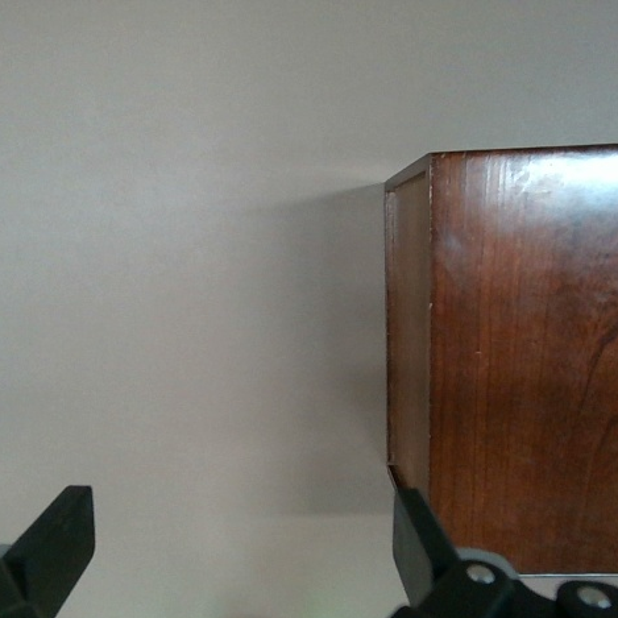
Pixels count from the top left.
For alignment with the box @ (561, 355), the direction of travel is right.
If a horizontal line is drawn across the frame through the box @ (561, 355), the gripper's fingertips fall below it.
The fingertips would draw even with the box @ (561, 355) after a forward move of 0.230 meters.
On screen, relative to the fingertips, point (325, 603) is lower.
